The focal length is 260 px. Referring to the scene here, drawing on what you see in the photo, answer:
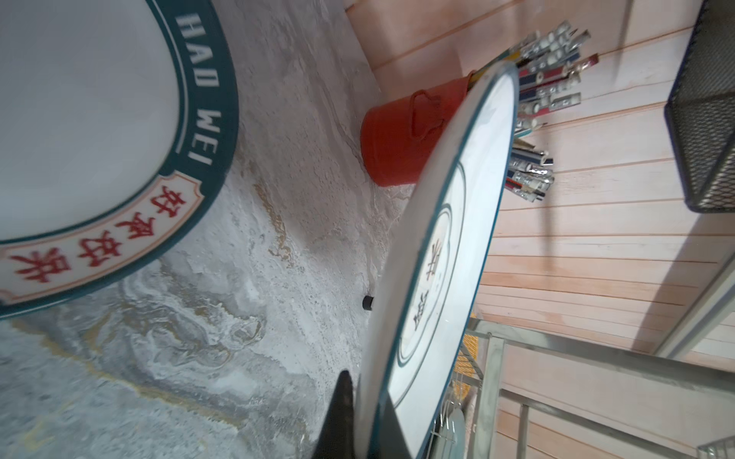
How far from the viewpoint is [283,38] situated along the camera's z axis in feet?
0.699

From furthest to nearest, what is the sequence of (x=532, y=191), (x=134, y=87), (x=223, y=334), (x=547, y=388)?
(x=547, y=388)
(x=532, y=191)
(x=223, y=334)
(x=134, y=87)

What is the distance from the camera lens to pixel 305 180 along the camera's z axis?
235 millimetres

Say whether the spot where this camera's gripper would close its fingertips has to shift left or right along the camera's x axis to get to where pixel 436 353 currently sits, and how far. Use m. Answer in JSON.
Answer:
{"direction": "right", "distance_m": 0.052}

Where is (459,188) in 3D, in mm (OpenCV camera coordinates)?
(49, -22, 125)

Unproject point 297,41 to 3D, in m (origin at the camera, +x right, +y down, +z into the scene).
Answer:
(-0.054, -0.159, 0.223)

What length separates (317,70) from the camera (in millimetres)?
242

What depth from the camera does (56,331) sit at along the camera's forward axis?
0.123 metres

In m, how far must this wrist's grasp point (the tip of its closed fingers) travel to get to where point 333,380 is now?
0.202

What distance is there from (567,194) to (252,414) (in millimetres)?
474

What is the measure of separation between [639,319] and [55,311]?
0.884m

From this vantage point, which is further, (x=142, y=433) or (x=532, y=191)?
(x=532, y=191)

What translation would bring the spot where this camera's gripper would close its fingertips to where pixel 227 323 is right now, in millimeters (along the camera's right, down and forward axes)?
(-94, 7, 91)

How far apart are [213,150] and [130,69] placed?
0.177ft

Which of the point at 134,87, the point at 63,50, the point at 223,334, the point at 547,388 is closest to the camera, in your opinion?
the point at 63,50

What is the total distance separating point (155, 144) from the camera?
14.8 centimetres

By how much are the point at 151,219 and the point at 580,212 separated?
52.9cm

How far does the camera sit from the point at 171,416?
160mm

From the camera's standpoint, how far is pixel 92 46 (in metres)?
0.129

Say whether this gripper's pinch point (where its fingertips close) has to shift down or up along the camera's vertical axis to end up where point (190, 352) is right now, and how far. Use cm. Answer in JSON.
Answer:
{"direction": "down", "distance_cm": 1.9}

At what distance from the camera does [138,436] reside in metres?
0.147

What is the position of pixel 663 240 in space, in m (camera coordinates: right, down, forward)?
(0.460, 0.004, 0.389)

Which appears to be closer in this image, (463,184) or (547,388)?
(463,184)

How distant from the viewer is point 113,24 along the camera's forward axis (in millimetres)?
135

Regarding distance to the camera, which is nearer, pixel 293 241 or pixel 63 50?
pixel 63 50

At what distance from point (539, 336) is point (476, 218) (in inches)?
4.60

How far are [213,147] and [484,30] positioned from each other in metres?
0.282
